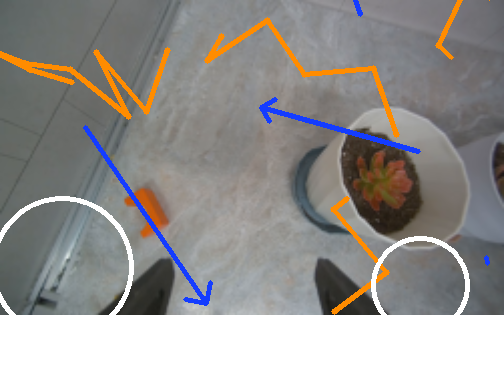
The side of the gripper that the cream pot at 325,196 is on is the right.
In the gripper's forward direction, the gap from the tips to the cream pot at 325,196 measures 11.0 centimeters.
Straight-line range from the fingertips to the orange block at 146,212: 20.7 centimeters.
